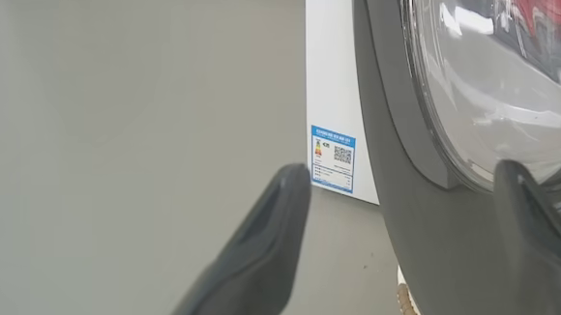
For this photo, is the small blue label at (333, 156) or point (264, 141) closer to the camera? Should be the small blue label at (333, 156).
